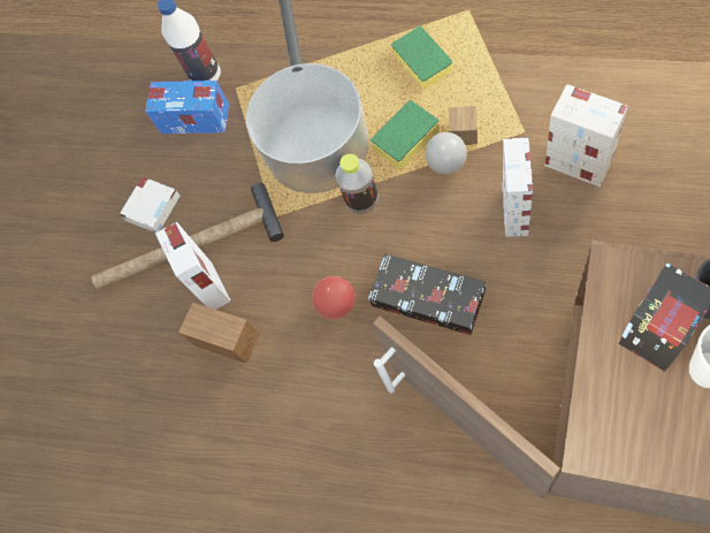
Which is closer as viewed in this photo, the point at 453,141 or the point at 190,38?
the point at 453,141

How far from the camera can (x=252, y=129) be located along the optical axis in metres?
1.394

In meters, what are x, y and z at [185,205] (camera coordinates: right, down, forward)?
(-0.308, -0.111, 1.465)

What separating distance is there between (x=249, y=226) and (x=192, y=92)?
274mm

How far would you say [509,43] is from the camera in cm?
243.0

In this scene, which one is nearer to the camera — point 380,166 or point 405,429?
point 405,429

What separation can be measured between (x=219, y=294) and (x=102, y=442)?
30.4cm

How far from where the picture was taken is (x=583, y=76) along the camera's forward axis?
4.706 feet

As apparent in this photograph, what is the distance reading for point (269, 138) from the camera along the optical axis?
1.483 meters

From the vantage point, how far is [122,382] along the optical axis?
135.3cm

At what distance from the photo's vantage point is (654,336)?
896 mm

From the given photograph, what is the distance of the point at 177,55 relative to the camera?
1.478 meters

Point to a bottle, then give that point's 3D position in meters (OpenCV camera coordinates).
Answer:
(188, 43), at (-0.299, -0.402, 1.443)

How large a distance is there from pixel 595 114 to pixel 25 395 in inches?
41.25

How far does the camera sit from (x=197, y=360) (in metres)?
1.346

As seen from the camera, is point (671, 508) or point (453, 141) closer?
point (671, 508)

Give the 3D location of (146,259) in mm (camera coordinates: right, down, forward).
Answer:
(-362, -12, 1403)

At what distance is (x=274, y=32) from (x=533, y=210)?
59.56 inches

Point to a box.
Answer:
(517, 187)
